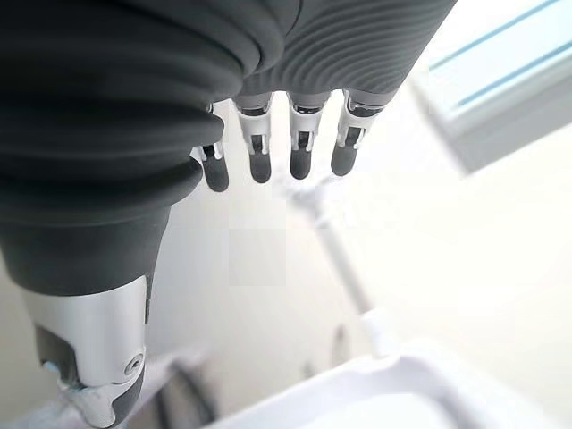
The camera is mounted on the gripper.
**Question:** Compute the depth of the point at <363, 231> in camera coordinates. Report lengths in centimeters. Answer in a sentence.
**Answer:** The camera sees the point at <363, 231> at a depth of 56.0 cm.

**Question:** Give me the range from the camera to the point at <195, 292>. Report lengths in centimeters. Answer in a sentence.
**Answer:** The estimated depth of the point at <195, 292> from the camera is 61.9 cm.

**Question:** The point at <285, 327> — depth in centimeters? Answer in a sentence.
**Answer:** The point at <285, 327> lies at roughly 60.0 cm from the camera.

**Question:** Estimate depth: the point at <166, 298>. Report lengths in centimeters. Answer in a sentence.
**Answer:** The point at <166, 298> appears at a camera distance of 62.2 cm.

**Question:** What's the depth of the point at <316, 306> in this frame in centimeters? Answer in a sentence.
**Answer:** Looking through the camera, the point at <316, 306> is about 59.5 cm away.

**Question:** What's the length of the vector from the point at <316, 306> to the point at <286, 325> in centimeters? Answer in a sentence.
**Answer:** A straight line from the point at <316, 306> to the point at <286, 325> would be 7.9 cm long.

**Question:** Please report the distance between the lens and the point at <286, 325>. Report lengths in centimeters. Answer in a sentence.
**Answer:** Looking through the camera, the point at <286, 325> is about 60.0 cm away.

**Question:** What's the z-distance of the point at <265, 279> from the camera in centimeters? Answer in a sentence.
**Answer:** By my estimate, the point at <265, 279> is 60.9 cm from the camera.

